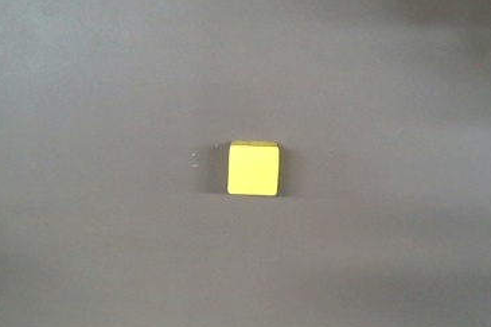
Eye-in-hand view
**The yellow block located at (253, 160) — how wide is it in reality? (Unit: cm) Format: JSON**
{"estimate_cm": 4.8}

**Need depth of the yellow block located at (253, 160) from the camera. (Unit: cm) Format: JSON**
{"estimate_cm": 50.7}

